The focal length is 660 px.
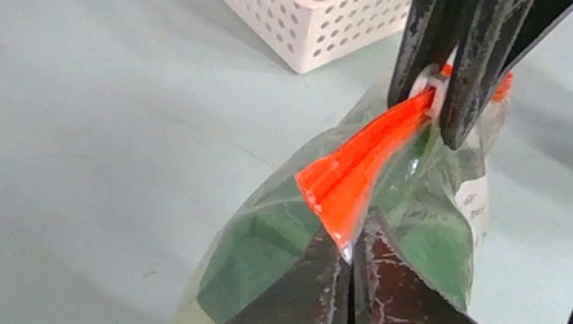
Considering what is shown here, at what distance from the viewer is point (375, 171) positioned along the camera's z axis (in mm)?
134

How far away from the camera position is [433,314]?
8.6 cm

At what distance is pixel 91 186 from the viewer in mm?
461

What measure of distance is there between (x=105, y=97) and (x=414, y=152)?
0.388 m

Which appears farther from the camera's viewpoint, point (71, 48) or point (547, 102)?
point (547, 102)

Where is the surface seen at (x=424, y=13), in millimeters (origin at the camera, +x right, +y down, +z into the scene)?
(35, -37, 162)

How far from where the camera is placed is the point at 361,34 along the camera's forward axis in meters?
0.564

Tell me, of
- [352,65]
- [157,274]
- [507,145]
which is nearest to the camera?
[157,274]

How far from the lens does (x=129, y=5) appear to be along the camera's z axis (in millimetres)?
583

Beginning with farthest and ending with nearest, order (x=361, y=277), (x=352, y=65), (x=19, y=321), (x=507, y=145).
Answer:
(x=352, y=65) → (x=507, y=145) → (x=19, y=321) → (x=361, y=277)

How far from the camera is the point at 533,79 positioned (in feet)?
1.967

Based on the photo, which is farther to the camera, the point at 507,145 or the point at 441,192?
the point at 507,145

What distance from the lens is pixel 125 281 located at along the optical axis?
421 millimetres

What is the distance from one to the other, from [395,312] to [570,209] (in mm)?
470

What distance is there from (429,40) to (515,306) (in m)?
0.330

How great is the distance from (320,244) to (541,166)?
0.461 meters

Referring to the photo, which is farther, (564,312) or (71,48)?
(71,48)

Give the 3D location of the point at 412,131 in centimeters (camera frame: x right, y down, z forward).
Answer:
(3.1, -0.8, 16.1)

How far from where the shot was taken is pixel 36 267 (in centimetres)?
42.0

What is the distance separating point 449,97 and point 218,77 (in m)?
0.392

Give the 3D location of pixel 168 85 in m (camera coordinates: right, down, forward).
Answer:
(-0.090, -0.061, 0.529)

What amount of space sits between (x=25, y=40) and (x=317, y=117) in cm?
23.6

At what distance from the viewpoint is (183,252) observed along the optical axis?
0.438 metres
